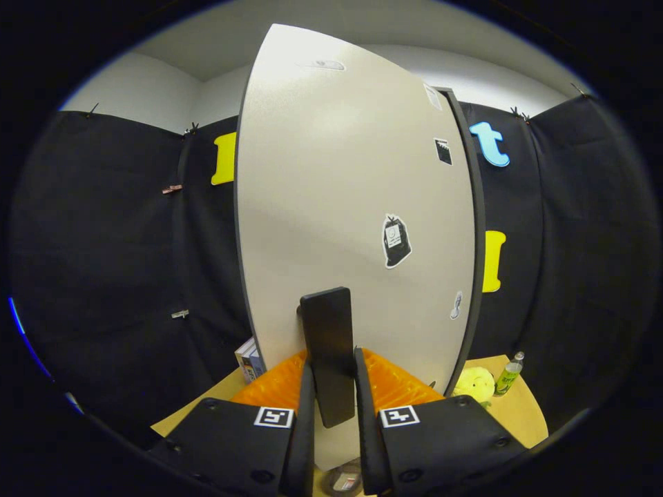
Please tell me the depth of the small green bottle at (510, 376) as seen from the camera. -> approx. 36.3 cm
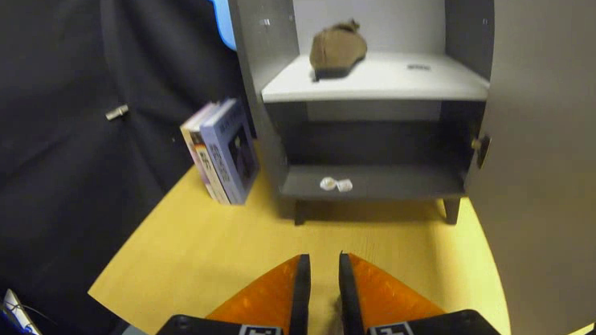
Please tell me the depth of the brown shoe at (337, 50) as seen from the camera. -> approx. 34.3 cm
